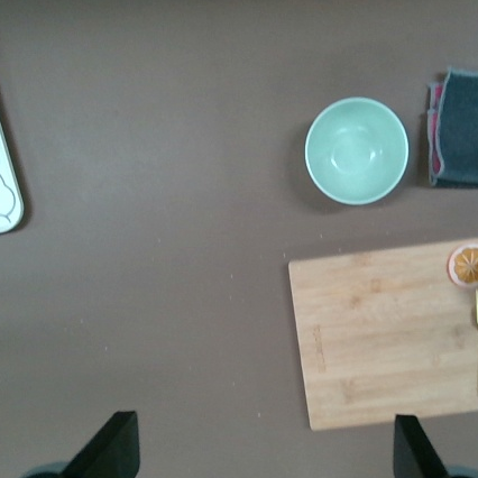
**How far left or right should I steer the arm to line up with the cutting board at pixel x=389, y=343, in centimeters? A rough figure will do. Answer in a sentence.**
The lateral offset of the cutting board at pixel x=389, y=343 from the gripper fingertips is 14 cm right.

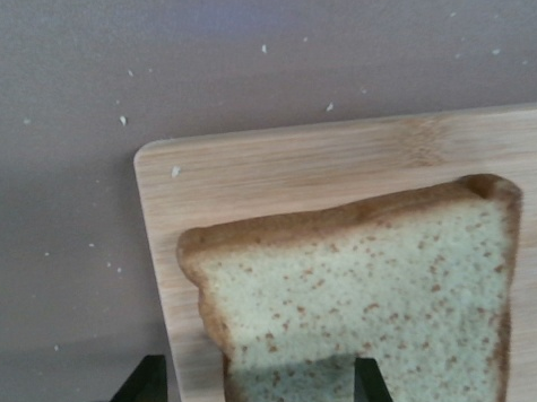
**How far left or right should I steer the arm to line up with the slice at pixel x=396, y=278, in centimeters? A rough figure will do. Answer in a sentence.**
The lateral offset of the slice at pixel x=396, y=278 from the gripper fingertips is 5 cm right.

